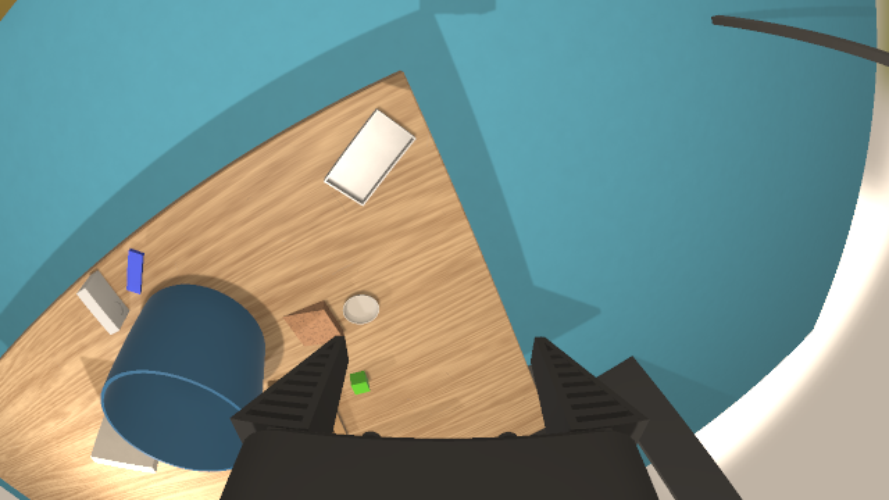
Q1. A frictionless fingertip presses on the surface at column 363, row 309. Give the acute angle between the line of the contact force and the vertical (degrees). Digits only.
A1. 2

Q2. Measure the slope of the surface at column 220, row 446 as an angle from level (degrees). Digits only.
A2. 89

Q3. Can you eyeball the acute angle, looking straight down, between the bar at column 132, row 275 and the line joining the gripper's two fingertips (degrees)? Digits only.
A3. 63

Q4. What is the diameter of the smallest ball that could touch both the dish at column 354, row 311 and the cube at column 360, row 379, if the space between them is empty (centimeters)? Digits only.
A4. 10.8

